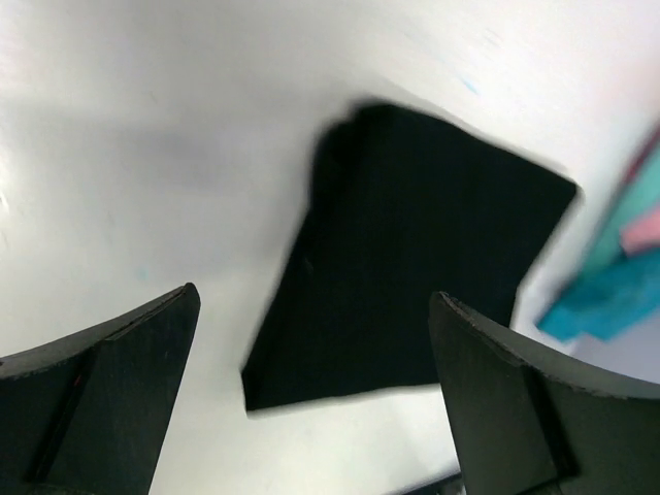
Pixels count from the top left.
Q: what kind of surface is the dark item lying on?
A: a pale, whitish surface
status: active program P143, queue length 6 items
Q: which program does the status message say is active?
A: the active program is P143.
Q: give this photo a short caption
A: dark folded cloth between gripper fingers
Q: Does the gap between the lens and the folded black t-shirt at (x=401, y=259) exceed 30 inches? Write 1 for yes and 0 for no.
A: 0
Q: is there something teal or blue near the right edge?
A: yes, there is
